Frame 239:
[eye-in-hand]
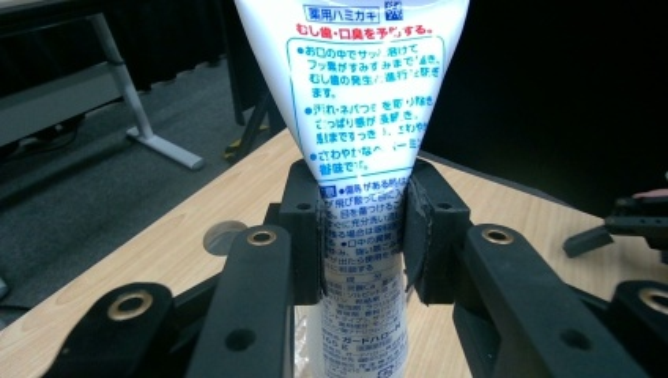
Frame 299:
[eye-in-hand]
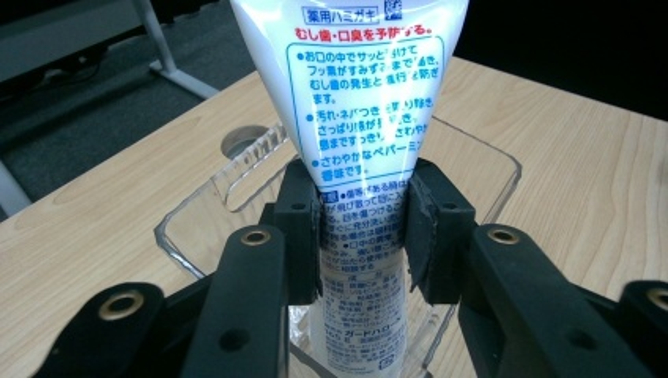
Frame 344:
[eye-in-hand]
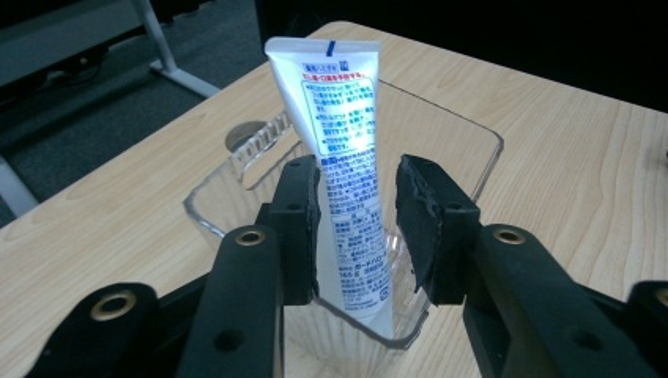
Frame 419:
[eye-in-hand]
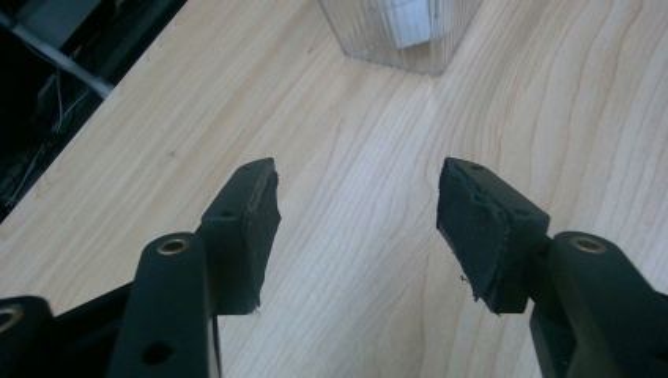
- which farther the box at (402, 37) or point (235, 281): box at (402, 37)
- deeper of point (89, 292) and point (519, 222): point (89, 292)
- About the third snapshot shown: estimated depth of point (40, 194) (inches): 45.0
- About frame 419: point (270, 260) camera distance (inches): 8.5
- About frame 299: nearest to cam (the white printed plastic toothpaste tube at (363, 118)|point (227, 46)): white printed plastic toothpaste tube at (363, 118)
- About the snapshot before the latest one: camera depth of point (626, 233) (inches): 9.6
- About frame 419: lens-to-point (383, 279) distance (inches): 7.5
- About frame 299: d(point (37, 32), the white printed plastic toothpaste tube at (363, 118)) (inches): 61.6
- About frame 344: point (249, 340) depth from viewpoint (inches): 2.0
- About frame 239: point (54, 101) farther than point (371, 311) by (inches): 46.5
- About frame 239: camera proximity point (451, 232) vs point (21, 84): point (451, 232)
